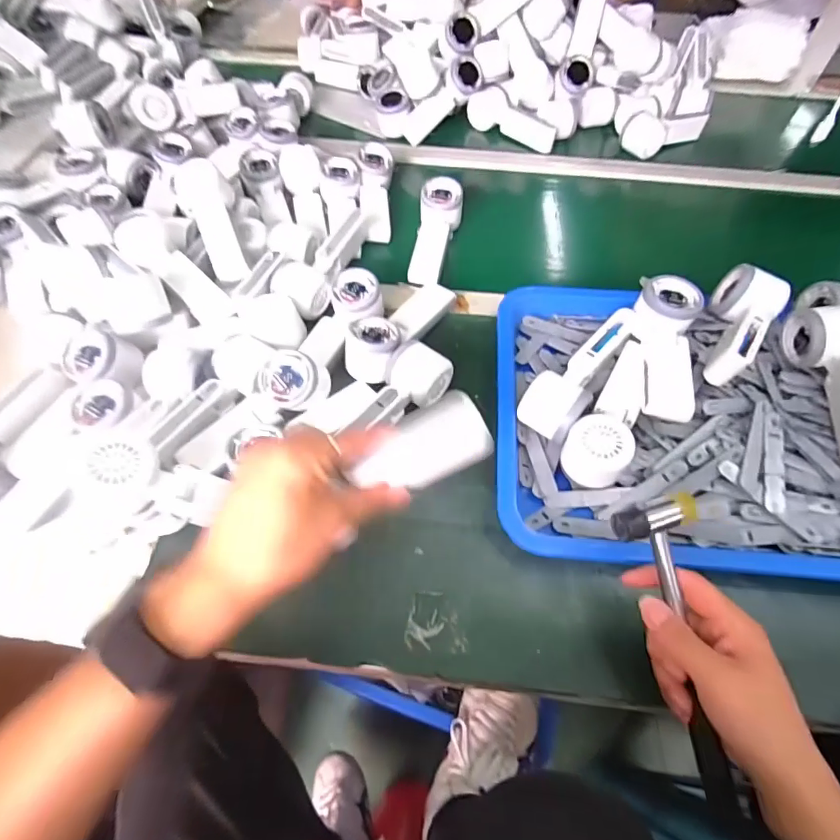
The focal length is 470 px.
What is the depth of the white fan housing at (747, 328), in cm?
48.5
